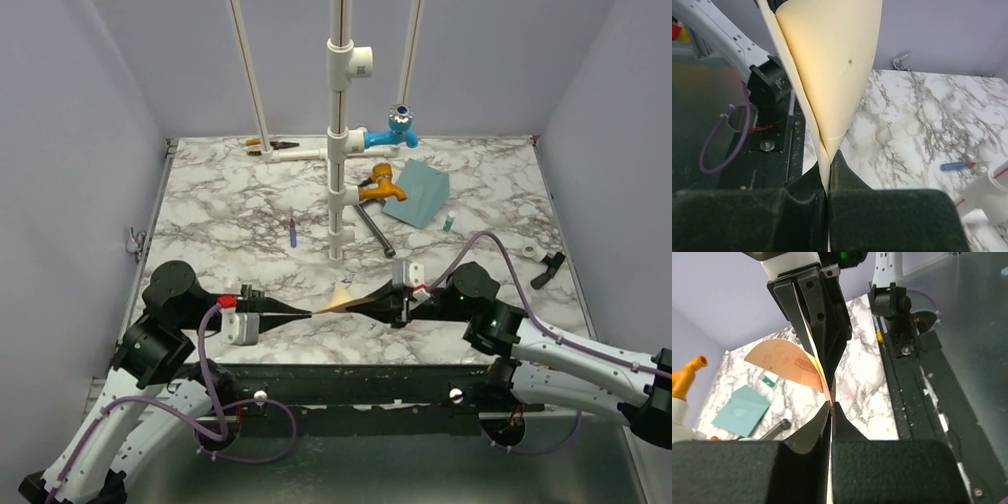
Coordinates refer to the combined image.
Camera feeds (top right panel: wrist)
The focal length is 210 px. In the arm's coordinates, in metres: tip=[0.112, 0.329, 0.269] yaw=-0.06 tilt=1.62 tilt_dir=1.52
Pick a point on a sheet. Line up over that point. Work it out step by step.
Sheet: pixel (829, 63)
Spot straight below the gripper: (833, 154)
Error right in the picture: about -0.009 m
Error up in the picture: about -0.006 m, after correcting for the viewing angle (in raw pixels, the point is above the landing spot)
Picture right, in the arm's axes = (cos(yaw), sin(yaw)) = (cos(-0.06), sin(-0.06)) = (0.998, -0.060)
Picture up, in the arm's axes = (-sin(yaw), cos(yaw)) = (0.060, 0.998)
Move = error right * picture right + error up * picture up = -0.009 * (0.998, -0.060) + (-0.006) * (0.060, 0.998) = (-0.009, -0.005) m
Target = tip + move = (0.112, 0.329) + (-0.009, -0.005) = (0.103, 0.324) m
Distance to move = sqrt((-0.009)^2 + (-0.005)^2) = 0.010 m
Lined up before moving (within 0.02 m)? 0.010 < 0.02, so yes
